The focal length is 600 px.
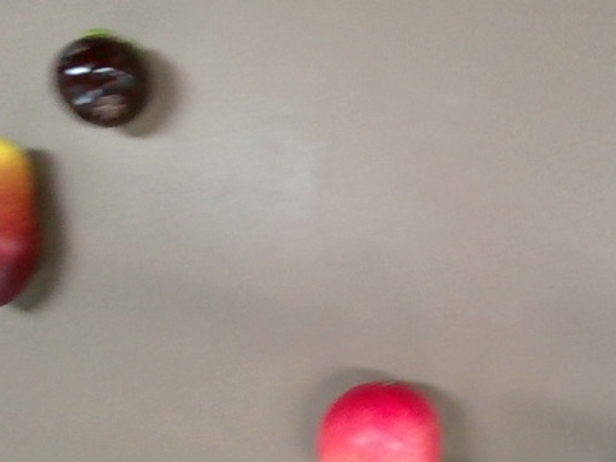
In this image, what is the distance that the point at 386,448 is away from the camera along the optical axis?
0.327 meters

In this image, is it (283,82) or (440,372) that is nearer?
(440,372)

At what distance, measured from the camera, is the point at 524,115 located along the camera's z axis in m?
0.375

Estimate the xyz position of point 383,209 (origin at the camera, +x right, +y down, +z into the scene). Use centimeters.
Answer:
(5.1, -1.4, 40.1)

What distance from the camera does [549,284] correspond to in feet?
1.203

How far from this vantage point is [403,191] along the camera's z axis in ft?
1.304

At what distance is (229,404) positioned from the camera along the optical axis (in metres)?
0.432

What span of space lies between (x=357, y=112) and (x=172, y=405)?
0.250m

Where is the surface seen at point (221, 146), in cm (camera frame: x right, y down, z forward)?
(-5.9, -5.9, 43.7)

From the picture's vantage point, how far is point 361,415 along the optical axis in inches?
13.35

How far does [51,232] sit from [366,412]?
0.934 feet

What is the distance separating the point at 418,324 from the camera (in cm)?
39.2

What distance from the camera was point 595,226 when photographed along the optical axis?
359 mm

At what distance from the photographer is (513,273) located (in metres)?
0.374

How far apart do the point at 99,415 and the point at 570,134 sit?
394 millimetres

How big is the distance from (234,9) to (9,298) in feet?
0.856

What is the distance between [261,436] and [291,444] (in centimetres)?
2.2

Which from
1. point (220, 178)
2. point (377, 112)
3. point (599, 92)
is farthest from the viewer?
point (220, 178)

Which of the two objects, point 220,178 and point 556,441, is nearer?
point 556,441

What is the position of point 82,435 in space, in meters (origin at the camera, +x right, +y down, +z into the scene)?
(-0.172, 0.157, 0.468)

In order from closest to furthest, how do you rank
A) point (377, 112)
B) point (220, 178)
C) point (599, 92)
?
1. point (599, 92)
2. point (377, 112)
3. point (220, 178)

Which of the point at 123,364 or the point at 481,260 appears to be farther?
the point at 123,364

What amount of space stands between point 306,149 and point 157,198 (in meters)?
0.117
